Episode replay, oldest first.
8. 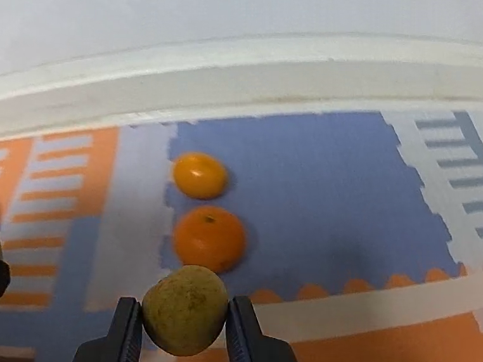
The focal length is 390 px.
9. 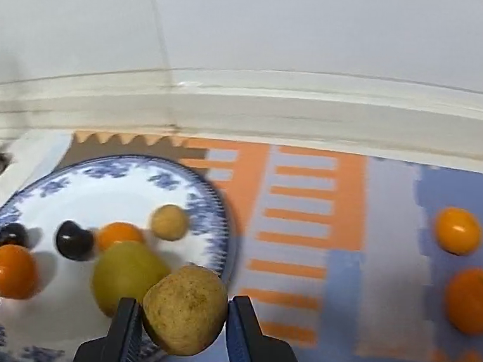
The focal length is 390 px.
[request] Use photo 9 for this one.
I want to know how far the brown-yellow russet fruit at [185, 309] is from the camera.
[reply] 4.4 inches
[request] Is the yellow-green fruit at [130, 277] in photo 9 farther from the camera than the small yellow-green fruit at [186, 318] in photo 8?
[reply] yes
